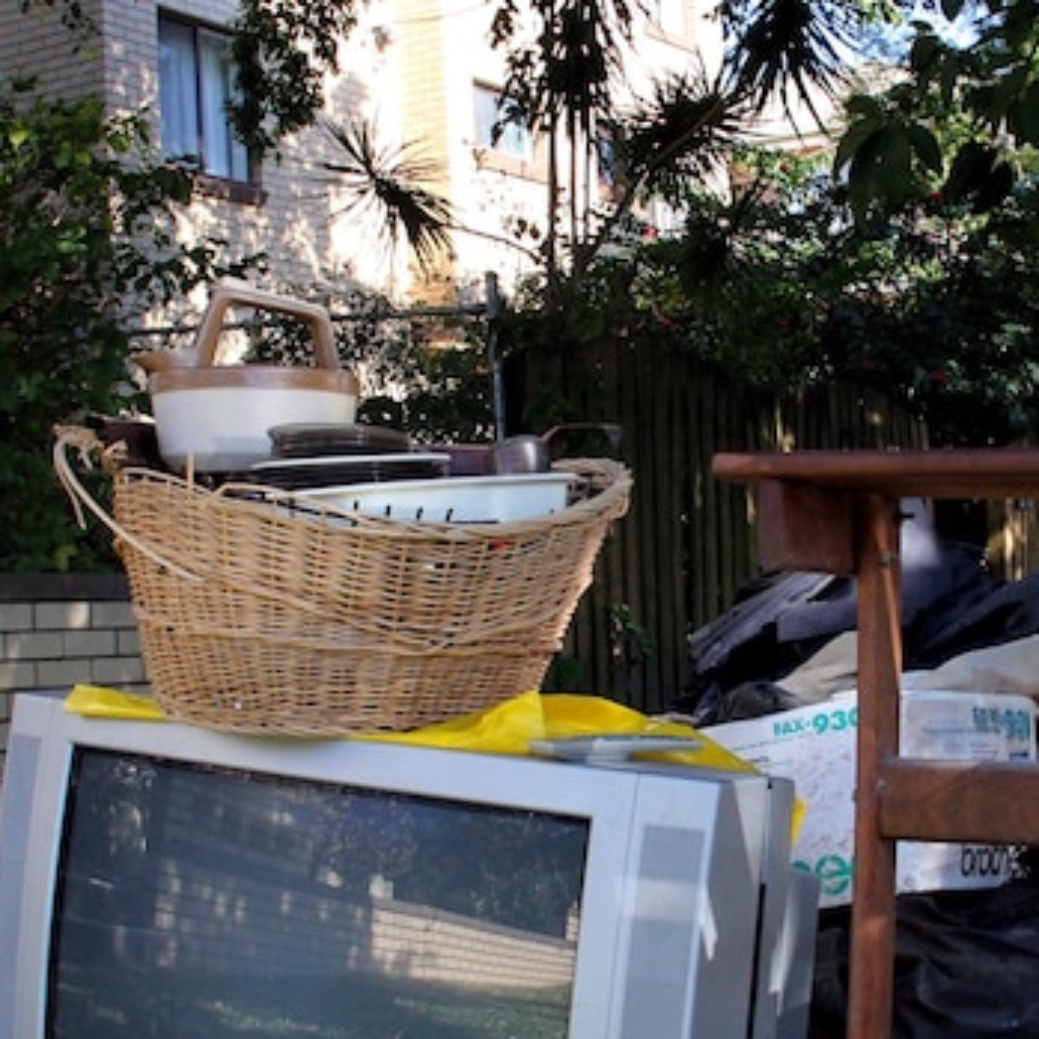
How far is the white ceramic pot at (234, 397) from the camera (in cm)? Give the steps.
Edges: (146, 383), (359, 383)
Actual size ≈ 31.4 cm
Size in the image = 359 − 146 = 213 px
Focal length ≈ 1970 px
Depth = focal length × actual size ÷ size in the image = 1970 × 31.4 ÷ 213 = 290.4 cm
